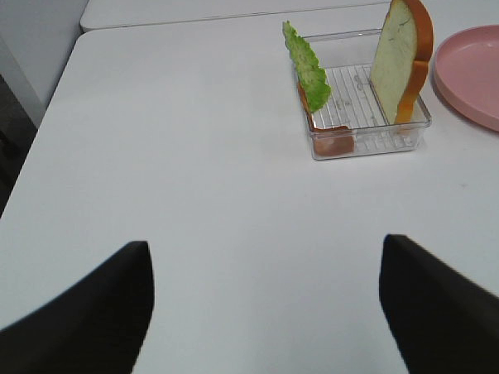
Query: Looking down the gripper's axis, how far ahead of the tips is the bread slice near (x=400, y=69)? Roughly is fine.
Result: 0.36 metres ahead.
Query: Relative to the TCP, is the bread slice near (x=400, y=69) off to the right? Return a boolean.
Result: True
